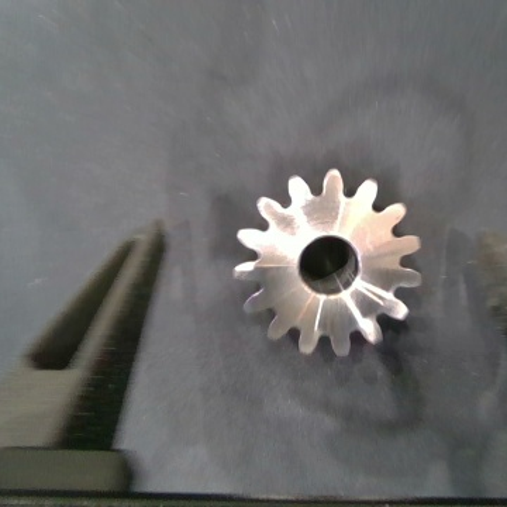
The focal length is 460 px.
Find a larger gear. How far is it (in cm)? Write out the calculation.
Location: (311, 280)
Edges: (322, 334), (335, 170)
Size in the image = √((335 - 322)² + (334 - 170)²) = 165 px
True size ≈ 4.4 cm
Distance from the camera = focal length × true size / size in the image = 460 × 4.4 / 165 = 12.3 cm
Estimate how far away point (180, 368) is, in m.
0.159
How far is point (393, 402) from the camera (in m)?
0.160
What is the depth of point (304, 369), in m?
0.158
